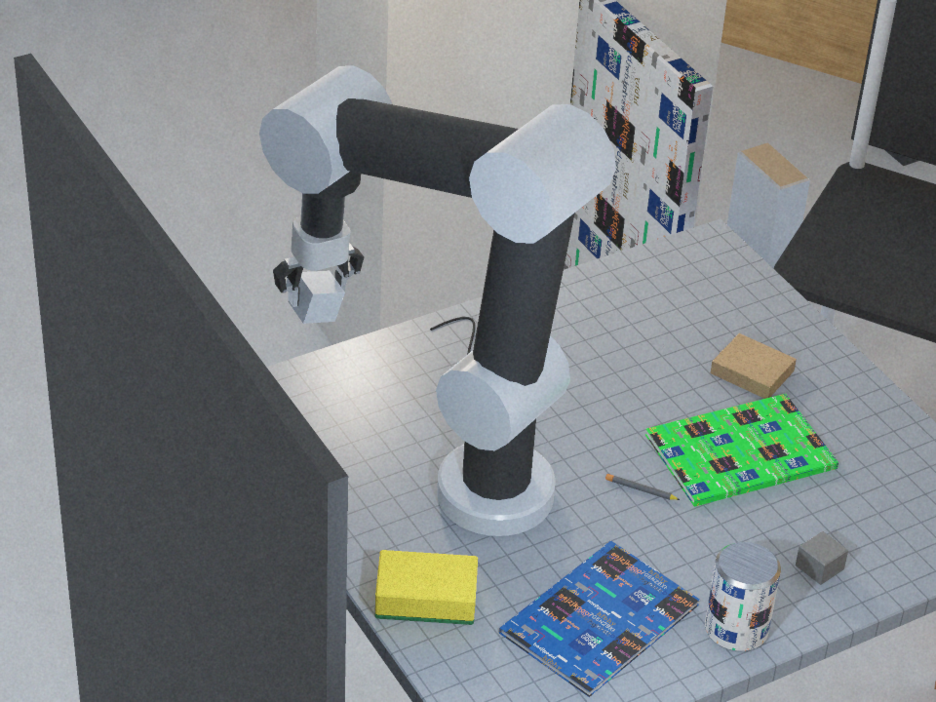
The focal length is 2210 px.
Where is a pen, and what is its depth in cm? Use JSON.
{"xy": [641, 487], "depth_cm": 272.0}
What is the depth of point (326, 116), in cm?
249.5
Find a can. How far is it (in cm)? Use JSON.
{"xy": [742, 596], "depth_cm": 246.7}
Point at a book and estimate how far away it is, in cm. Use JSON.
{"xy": [740, 449], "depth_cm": 277.4}
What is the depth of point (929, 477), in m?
2.768
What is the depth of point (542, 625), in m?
2.534
